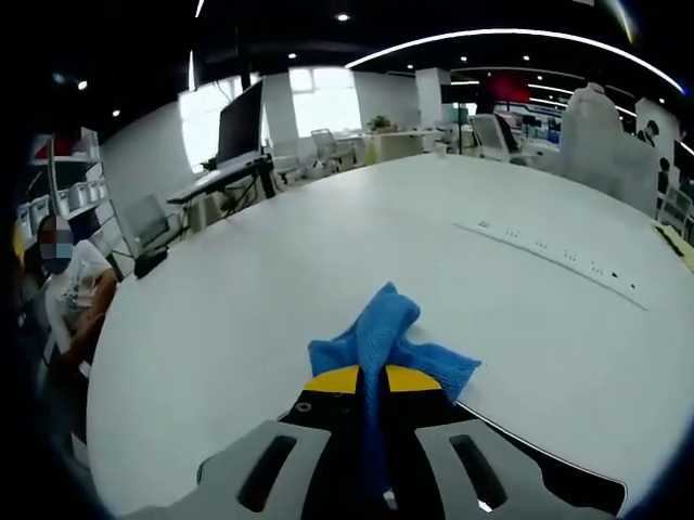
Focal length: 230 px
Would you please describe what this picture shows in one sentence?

A wide-angle view shows a gripper holding a blue cloth over a white tabletop in an office, with chairs, a monitor, bright windows and a seated person in the surroundings.

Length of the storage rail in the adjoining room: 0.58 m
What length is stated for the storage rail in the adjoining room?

The stated length of the storage rail is 0.58 m.

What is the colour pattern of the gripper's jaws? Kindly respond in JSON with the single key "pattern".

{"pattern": "yellow and black colour blocks"}

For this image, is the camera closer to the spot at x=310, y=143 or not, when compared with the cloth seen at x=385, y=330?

No.

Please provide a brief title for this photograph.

Robotic Gripper in an Office

